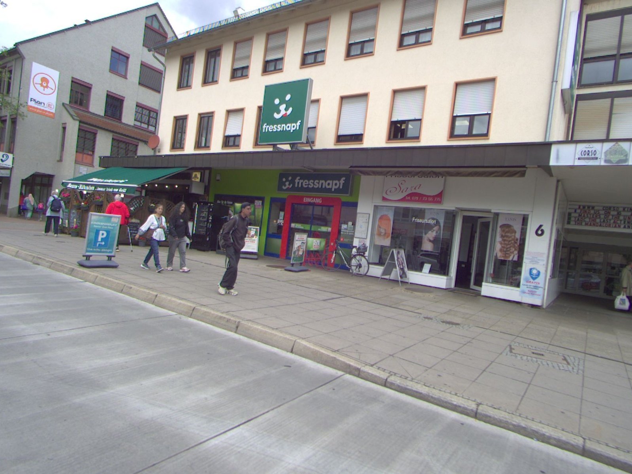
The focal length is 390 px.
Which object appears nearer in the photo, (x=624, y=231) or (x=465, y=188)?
(x=465, y=188)

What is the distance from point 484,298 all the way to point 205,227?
10.9 meters

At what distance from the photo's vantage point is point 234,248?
7.34m

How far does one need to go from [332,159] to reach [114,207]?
6936 mm

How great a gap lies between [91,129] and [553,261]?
94.7 feet

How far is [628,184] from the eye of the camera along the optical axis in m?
9.52

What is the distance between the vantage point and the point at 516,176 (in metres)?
9.05

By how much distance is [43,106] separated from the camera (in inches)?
1040

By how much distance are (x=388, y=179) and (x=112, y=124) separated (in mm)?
25055

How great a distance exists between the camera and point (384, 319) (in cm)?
673

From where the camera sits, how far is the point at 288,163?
12717mm

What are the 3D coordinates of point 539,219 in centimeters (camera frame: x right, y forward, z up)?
(582, 993, 43)

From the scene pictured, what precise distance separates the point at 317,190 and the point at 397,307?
23.6 ft

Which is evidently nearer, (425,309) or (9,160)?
(425,309)

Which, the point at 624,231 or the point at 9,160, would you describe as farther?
the point at 9,160

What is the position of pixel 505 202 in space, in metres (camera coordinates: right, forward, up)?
(5.17, 10.44, 0.91)

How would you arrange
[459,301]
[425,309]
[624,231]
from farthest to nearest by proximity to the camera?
[624,231], [459,301], [425,309]

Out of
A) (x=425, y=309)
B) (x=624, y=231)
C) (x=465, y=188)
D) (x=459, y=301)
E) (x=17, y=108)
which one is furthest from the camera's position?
(x=17, y=108)

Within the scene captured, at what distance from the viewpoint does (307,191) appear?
14.6 meters

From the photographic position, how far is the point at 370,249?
506 inches

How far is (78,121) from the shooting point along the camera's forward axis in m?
26.5

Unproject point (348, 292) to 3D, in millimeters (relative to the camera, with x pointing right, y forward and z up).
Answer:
(781, 9216, -1270)

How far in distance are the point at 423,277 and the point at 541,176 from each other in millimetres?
4134
